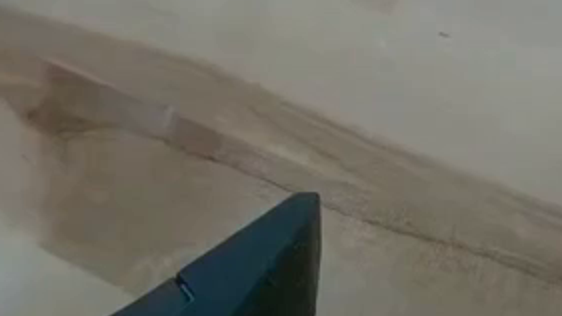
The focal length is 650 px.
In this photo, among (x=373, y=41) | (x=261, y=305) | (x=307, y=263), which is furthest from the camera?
(x=373, y=41)

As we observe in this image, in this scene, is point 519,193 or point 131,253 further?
point 131,253

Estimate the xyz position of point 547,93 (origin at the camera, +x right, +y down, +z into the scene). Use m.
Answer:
(0.061, -0.015, 0.142)

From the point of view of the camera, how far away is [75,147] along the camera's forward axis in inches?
7.17

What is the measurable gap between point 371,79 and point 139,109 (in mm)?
62

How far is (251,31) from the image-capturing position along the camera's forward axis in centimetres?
17.5

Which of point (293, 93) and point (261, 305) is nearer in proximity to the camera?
point (261, 305)

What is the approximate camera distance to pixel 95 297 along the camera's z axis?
0.167 metres

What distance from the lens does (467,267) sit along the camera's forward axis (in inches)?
5.41

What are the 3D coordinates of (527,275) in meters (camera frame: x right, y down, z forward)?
(0.052, 0.025, 0.132)

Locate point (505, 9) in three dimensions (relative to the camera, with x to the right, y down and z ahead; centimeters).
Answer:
(5.5, -3.7, 15.1)

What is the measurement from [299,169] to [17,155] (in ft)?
0.259

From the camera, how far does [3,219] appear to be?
7.19 inches

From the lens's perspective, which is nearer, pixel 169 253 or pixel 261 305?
pixel 261 305

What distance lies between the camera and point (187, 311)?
0.071 metres

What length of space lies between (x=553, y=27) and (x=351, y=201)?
64mm

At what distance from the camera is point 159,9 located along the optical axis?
18.7cm

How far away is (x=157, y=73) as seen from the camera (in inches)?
7.10

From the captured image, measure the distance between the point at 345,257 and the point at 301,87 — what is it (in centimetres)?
4.4

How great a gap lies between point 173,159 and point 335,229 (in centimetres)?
4.7

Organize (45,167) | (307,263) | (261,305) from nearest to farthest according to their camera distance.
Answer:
(261,305) → (307,263) → (45,167)

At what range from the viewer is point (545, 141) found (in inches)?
5.47

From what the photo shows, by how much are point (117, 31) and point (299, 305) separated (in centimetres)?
12.1
